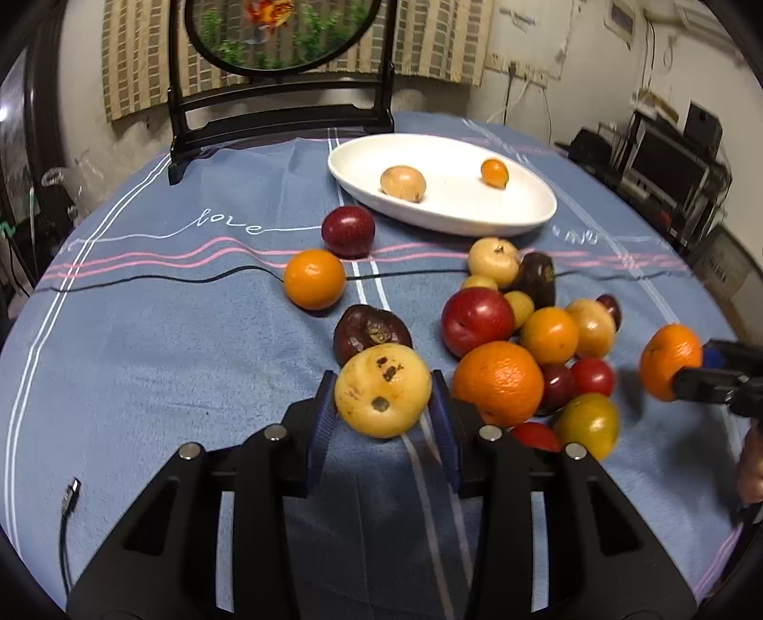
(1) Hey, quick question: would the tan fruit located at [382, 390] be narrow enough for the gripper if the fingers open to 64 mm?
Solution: yes
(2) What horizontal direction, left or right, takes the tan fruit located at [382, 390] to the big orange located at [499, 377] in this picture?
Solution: right
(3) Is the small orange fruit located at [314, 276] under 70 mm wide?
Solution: yes
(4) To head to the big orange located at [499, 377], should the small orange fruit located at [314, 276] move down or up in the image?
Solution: down
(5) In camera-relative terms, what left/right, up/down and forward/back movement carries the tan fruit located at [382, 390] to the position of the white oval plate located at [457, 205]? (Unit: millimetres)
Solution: right 77 mm; up 131 mm; forward 183 mm
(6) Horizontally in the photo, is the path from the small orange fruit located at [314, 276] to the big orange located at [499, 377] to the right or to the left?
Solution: right
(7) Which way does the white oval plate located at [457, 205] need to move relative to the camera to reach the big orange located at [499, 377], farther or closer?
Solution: closer
